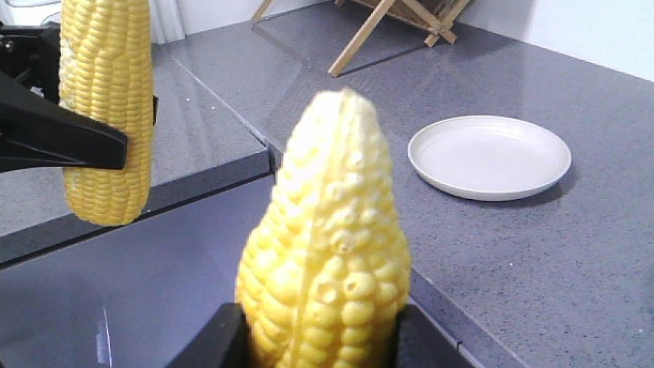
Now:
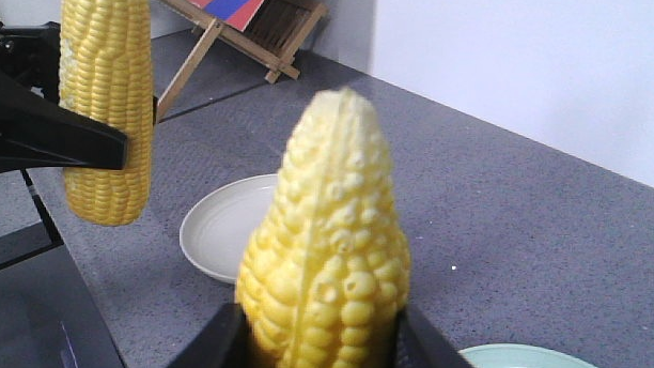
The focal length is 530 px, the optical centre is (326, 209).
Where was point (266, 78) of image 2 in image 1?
[426, 42]
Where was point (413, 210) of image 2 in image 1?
[603, 152]
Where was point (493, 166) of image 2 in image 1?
out of view
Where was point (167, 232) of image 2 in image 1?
hidden
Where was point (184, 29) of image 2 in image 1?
[326, 0]
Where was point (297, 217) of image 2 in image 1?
moved
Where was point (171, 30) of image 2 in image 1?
[315, 1]
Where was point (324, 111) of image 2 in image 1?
moved
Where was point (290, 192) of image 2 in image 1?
moved
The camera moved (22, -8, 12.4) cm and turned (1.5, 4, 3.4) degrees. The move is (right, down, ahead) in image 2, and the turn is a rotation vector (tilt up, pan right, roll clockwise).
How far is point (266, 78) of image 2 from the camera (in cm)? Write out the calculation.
Match in image 1: (426, 42)
Lens distortion: small
Without the rotation = (426, 42) rotated by (-1.5, -4, -3.4) degrees = (378, 54)
Parallax in x = 378 - 266 = 112 px
Pixels from centre = 378 - 326 = 52 px
Depth = (focal length * move right - pixels from centre * move ahead) / parallax = (530 * 22 - 52 * 12.4) / 112 = (11660 - 644.8) / 112 = 11015.2 / 112 = 98.4 cm
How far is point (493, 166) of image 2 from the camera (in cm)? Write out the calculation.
Match in image 1: out of view, so can't triangulate
Depth by eye ≈ 71.2 cm
